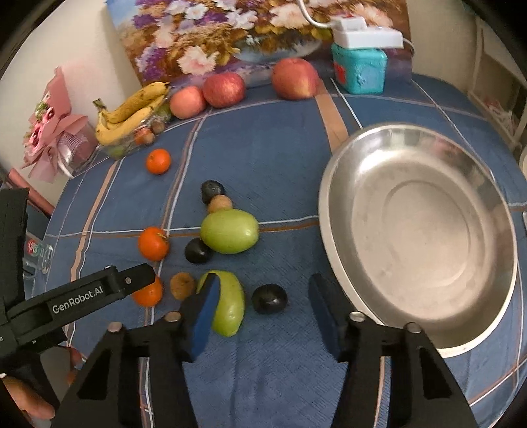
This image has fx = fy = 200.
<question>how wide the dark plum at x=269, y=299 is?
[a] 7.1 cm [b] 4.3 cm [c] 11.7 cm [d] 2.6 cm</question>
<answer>[d]</answer>
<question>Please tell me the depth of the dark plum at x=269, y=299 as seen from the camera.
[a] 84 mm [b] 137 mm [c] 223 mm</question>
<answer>[b]</answer>
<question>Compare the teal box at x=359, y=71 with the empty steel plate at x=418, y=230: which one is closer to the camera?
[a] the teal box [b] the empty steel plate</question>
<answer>[b]</answer>
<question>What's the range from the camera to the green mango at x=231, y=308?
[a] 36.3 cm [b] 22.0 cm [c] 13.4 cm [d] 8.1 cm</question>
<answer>[c]</answer>
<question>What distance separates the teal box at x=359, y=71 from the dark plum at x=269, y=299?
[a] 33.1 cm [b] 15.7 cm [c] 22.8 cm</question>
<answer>[a]</answer>
